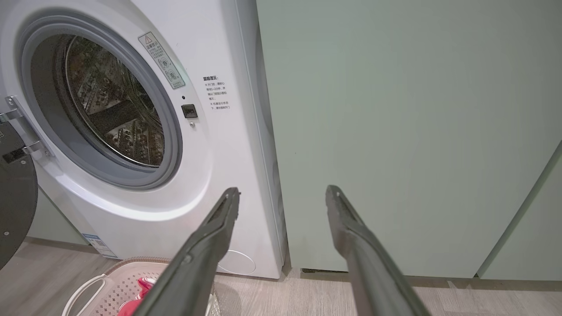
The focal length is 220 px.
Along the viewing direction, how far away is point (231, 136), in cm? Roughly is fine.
35
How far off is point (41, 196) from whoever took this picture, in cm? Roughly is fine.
56
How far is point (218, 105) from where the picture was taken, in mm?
319
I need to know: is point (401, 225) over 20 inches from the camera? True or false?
False
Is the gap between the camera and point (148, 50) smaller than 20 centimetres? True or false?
False
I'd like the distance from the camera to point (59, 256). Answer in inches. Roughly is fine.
30
